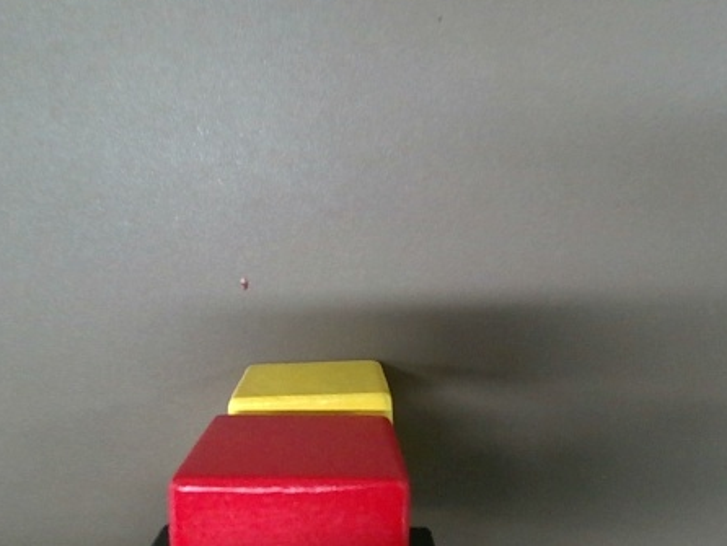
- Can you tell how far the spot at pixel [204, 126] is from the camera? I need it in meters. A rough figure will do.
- Somewhere near 0.22 m.
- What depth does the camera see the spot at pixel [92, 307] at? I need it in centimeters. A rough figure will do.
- 23 cm.
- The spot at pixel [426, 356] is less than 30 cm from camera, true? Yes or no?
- Yes
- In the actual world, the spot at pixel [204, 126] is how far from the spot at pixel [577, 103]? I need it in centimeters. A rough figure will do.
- It comes to 13 cm.
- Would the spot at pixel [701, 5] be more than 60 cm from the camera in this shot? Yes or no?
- No
